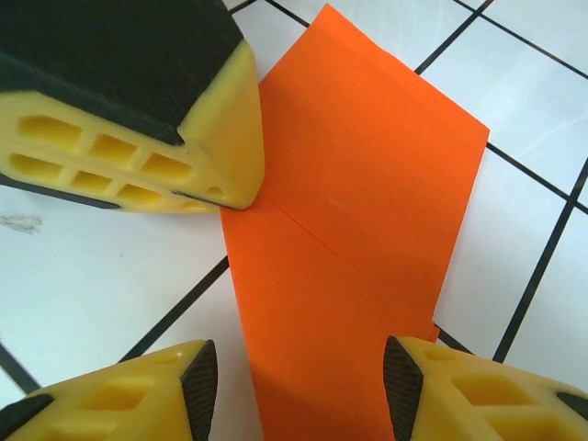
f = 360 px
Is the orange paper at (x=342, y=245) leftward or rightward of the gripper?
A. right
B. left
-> A
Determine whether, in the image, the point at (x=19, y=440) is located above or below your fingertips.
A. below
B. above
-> A
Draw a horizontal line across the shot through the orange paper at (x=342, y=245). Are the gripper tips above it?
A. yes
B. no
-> B
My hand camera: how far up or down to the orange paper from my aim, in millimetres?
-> Up: 2 millimetres
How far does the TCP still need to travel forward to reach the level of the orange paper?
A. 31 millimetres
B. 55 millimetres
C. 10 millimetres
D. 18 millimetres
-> B
